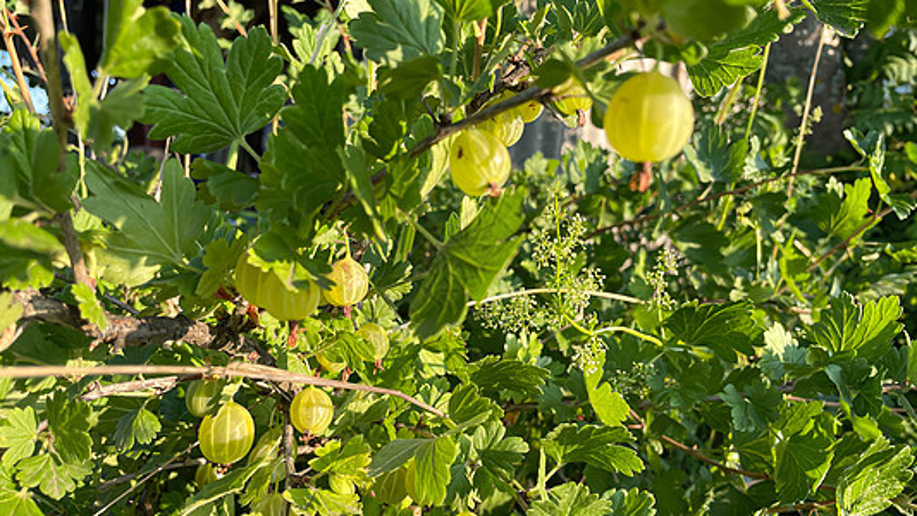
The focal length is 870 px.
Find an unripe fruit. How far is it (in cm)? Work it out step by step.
Location: (649, 117)
Opposite edges: (625, 157), (673, 79)
Size in pixels = √((673 - 625)² + (157 - 79)²) = 92 px
True size ≈ 1.9 cm
Depth = focal length · true size / size in pixels = 870 · 1.9 / 92 = 18.0 cm
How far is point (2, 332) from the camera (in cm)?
20.2
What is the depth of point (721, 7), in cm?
15.5
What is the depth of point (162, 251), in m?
0.23
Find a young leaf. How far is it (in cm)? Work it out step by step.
Location: (468, 265)
Opposite edges: (417, 332), (525, 190)
Size in pixels = √((525 - 417)² + (332 - 190)²) = 178 px
True size ≈ 4.1 cm
Depth = focal length · true size / size in pixels = 870 · 4.1 / 178 = 20.0 cm
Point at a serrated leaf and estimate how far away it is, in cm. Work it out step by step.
Location: (307, 148)
Opposite edges: (291, 210), (324, 73)
Size in pixels = √((324 - 291)² + (210 - 73)²) = 141 px
True size ≈ 3.3 cm
Depth = focal length · true size / size in pixels = 870 · 3.3 / 141 = 20.4 cm
